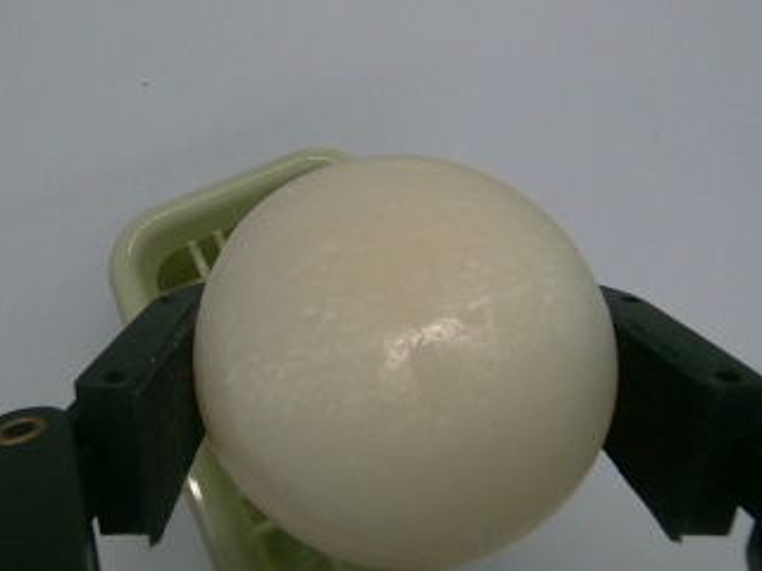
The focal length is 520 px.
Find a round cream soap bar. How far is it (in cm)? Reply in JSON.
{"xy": [408, 348], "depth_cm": 6.7}
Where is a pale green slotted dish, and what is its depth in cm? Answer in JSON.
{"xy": [170, 243], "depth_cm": 15.7}
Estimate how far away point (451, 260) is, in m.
0.072
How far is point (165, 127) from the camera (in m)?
0.208
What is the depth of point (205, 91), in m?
0.216
